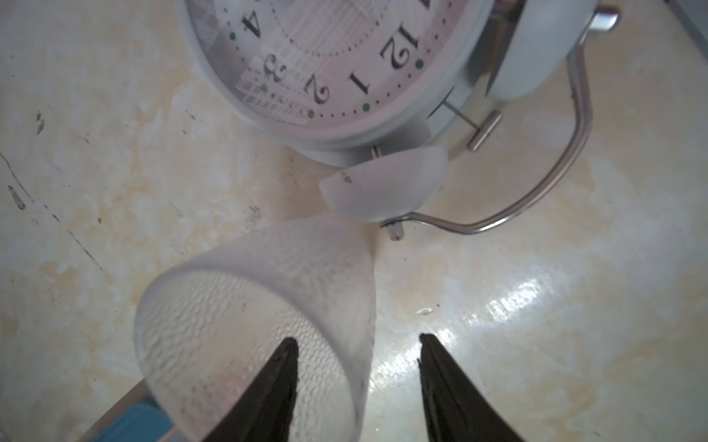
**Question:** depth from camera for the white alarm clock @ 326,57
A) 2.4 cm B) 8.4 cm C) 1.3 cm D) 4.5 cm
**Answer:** B)

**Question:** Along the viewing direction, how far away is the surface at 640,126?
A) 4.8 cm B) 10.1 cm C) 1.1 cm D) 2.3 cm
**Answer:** B)

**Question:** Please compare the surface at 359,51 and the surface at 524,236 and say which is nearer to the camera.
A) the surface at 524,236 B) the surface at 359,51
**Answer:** B)

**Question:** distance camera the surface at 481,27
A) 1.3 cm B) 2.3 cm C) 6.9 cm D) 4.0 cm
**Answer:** C)

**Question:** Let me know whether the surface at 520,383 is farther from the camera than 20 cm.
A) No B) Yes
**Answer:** A)

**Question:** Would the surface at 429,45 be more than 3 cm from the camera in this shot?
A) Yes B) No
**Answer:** A)

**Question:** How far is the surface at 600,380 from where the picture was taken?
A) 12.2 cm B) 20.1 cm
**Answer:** A)

